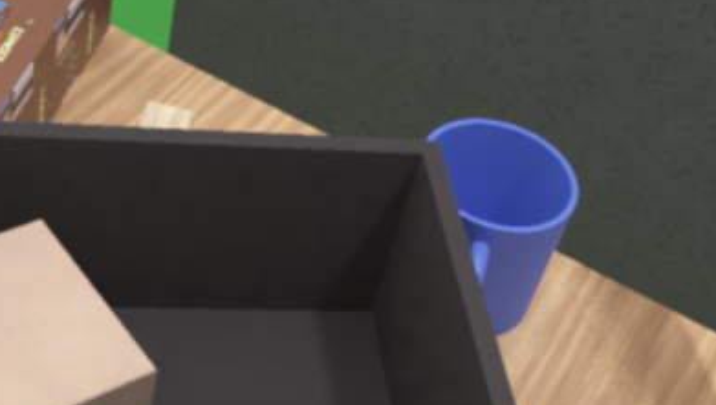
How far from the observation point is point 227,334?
0.734m

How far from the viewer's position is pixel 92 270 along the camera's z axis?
70.8 centimetres

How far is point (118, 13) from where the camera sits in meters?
2.053

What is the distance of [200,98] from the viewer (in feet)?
2.853

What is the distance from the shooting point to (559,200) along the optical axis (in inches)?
30.16

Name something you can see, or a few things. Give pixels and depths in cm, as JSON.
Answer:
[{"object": "box", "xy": [8, 28], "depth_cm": 77.0}]
